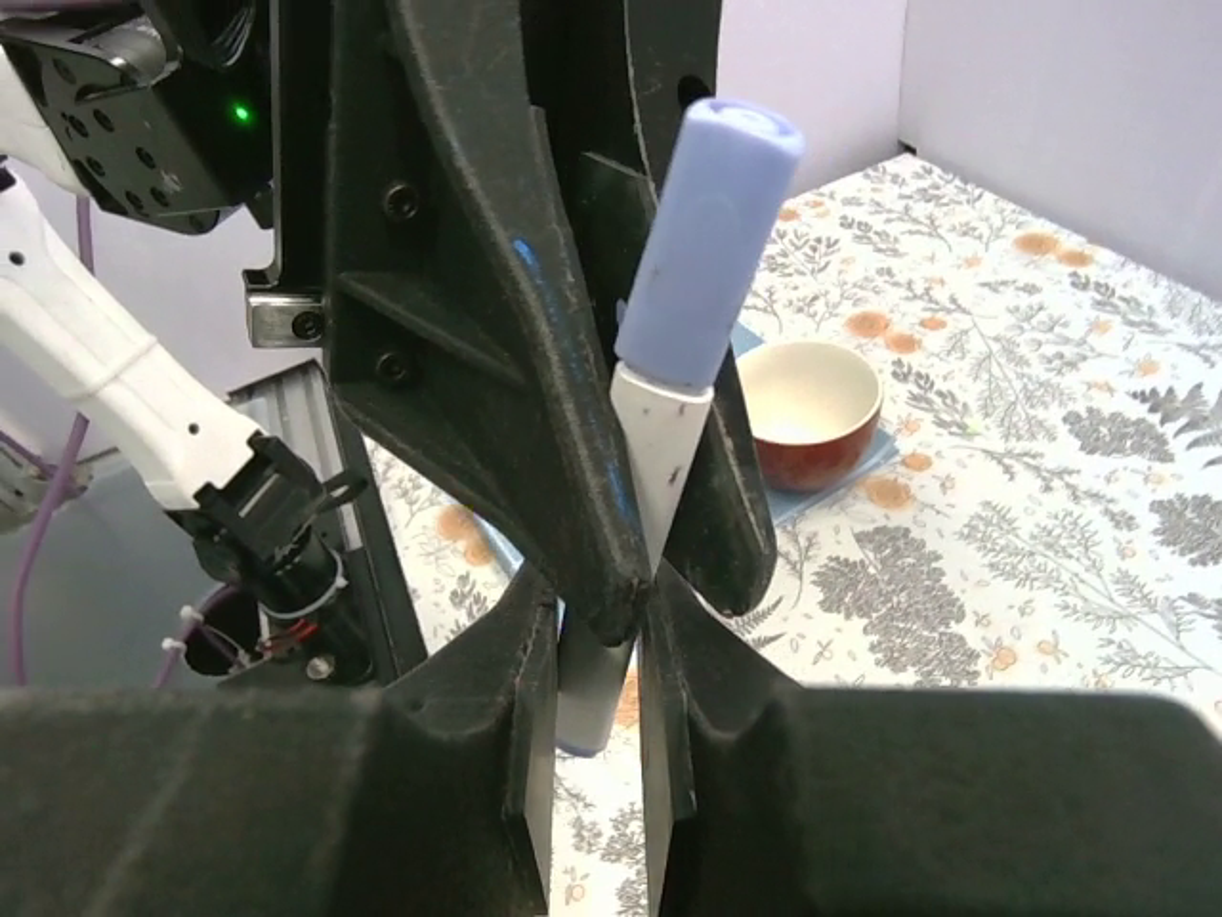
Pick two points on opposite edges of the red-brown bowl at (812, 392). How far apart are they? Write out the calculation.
Physical size ≈ 10.9 cm
Edge pixels: (801, 341), (834, 483)
Size in pixels = √((834 - 801)² + (483 - 341)²) = 146 px
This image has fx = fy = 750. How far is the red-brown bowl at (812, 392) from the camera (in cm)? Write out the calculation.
Distance = focal length · physical size / size in pixels = 750 · 10.9 / 146 = 56.0 cm
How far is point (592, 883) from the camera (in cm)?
40.4
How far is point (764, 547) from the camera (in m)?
0.100
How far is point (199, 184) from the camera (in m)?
0.218
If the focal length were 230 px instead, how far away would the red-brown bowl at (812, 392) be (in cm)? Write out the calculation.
Distance = focal length · physical size / size in pixels = 230 · 10.9 / 146 = 17.2 cm
